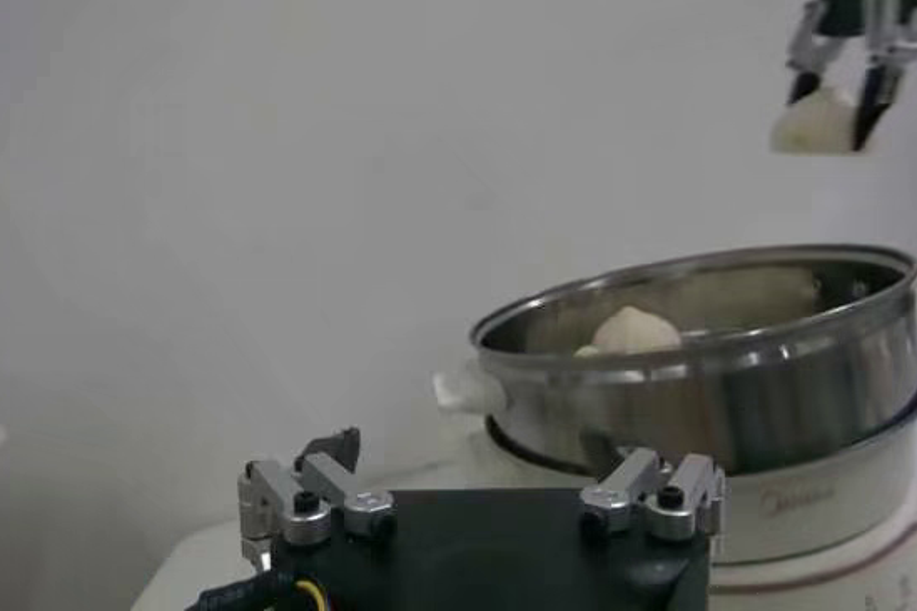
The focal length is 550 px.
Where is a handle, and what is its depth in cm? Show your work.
Pixel: (468, 393)
Opposite edges: (437, 404), (498, 380)
Apparent size = √((498 − 437)² + (404 − 380)²) = 66 px
True size ≈ 4.4 cm
Distance = focal length × true size ÷ apparent size = 550 × 4.4 ÷ 66 = 36.7 cm
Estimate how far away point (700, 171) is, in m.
0.702
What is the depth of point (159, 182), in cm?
65.4
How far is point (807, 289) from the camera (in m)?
0.442
